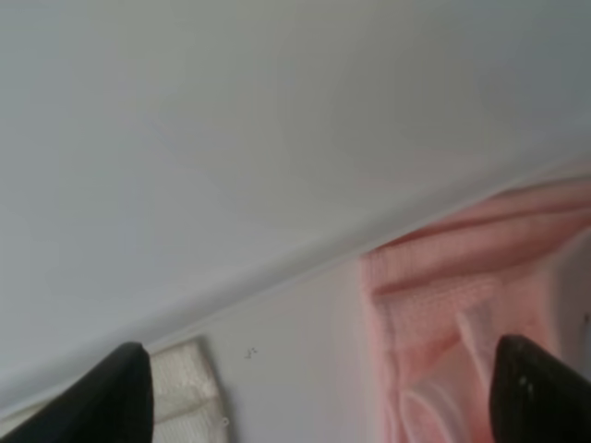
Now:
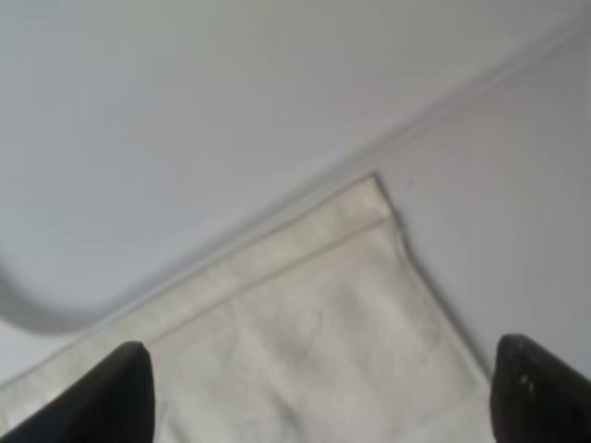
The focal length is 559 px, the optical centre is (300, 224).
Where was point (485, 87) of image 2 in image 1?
[365, 245]
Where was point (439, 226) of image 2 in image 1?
[281, 414]
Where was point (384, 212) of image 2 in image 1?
[207, 392]
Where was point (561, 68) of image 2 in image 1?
[471, 233]
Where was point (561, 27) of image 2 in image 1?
[478, 181]
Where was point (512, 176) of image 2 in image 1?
[388, 360]
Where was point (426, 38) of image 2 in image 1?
[292, 174]
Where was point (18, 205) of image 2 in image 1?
out of view
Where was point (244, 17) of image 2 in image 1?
[26, 116]
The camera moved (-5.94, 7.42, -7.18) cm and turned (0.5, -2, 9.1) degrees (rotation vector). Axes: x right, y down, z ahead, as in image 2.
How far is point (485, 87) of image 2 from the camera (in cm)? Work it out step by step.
Match in image 1: (365, 245)
Lens distortion: small
Corrected for the turn = (365, 245) rotated by (-0.5, 2, -9.1) degrees = (388, 238)
Disparity in y = 238 - 87 = 151 px
Pixels from centre = 238 - 224 = 14 px
Depth = (focal length · move down - pixels from centre · move ahead) / disparity = (559 · 7.42 - 14 · (-7.18)) / 151 = (4147.78 - (-100.52)) / 151 = 4248.3 / 151 = 28.1 cm
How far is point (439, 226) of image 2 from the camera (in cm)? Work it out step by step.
Match in image 1: (281, 414)
Lens distortion: small
Corrected for the turn = (281, 414) rotated by (-0.5, 2, -9.1) degrees = (331, 419)
Disparity in y = 419 - 226 = 193 px
Pixels from centre = 419 - 224 = 195 px
Depth = (focal length · move down - pixels from centre · move ahead) / disparity = (559 · 7.42 - 195 · (-7.18)) / 193 = (4147.78 - (-1400.1)) / 193 = 5547.88 / 193 = 28.7 cm
